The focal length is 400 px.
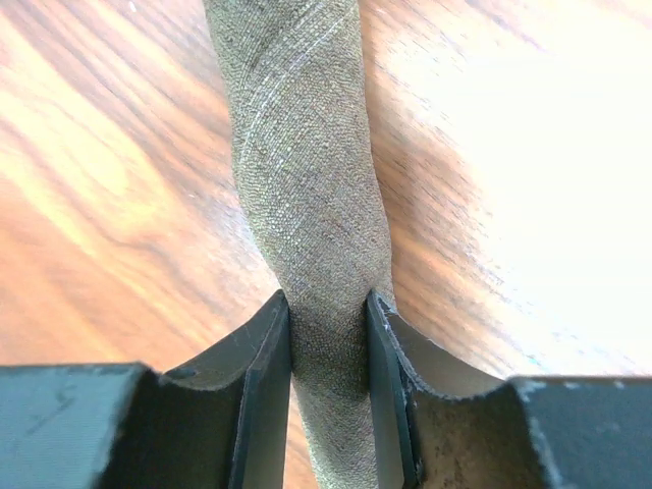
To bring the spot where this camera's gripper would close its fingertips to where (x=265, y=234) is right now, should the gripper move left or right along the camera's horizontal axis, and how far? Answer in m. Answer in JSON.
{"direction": "left", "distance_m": 0.020}

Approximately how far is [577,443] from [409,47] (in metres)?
0.14

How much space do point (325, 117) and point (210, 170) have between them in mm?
66

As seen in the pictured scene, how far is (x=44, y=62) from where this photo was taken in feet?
0.57

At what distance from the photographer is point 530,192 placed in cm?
13.7

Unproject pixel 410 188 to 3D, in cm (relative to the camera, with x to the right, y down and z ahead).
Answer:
(2.8, -2.3, 14.7)

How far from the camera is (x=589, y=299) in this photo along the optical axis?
0.455 ft

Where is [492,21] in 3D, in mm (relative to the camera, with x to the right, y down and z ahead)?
(52, -75, 130)

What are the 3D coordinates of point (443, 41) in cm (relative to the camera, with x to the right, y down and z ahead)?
(3.7, -7.1, 13.4)

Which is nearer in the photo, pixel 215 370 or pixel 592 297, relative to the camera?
pixel 215 370

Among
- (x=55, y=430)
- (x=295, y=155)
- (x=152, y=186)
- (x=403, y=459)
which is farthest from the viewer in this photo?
(x=152, y=186)

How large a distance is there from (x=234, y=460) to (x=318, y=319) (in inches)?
2.60

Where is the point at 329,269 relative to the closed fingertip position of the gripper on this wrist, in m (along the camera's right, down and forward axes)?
(0.000, -0.012, -0.026)

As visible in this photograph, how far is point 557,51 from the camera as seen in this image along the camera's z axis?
127 millimetres

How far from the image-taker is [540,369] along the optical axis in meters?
0.15

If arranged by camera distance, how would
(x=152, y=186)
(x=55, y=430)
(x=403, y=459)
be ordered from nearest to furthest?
(x=55, y=430) → (x=403, y=459) → (x=152, y=186)

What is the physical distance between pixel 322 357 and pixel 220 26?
0.357 feet

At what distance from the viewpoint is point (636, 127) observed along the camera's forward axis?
4.95 inches

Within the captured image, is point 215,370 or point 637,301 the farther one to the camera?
point 637,301

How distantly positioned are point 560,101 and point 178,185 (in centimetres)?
14.7

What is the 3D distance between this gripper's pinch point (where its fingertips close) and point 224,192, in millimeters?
63

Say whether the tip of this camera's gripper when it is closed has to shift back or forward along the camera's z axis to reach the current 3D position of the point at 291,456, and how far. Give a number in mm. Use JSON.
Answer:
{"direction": "forward", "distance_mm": 33}

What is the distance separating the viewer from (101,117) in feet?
0.57

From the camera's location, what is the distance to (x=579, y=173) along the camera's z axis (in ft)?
0.43

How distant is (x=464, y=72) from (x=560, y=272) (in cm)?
7.7

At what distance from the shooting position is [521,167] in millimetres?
136

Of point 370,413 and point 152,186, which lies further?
point 152,186
